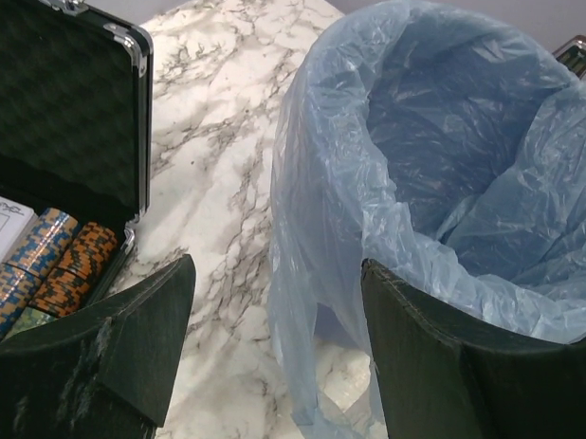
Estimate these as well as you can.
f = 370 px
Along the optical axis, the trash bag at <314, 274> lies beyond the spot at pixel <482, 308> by 3.7 centimetres.
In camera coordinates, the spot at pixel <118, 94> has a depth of 29.9 centimetres.
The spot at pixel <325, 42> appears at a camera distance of 23.2 centimetres.
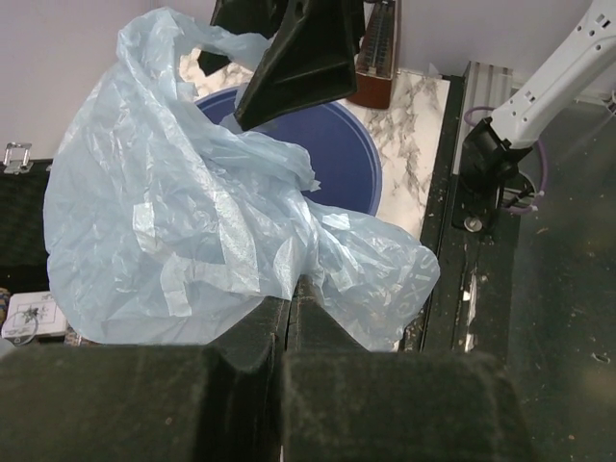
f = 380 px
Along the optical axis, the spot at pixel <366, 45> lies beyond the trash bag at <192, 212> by 55.7 centimetres.
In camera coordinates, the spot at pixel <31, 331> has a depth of 55.8 centimetres.
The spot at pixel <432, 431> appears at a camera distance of 3.0 centimetres.
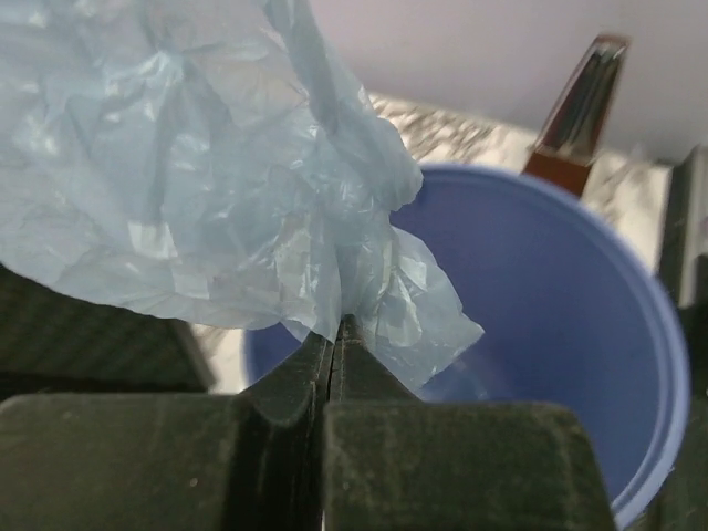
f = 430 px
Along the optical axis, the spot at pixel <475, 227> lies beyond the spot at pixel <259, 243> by 20.8 centimetres.
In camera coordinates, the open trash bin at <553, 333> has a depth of 33.5 centimetres.
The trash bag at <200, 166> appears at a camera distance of 14.0 centimetres.
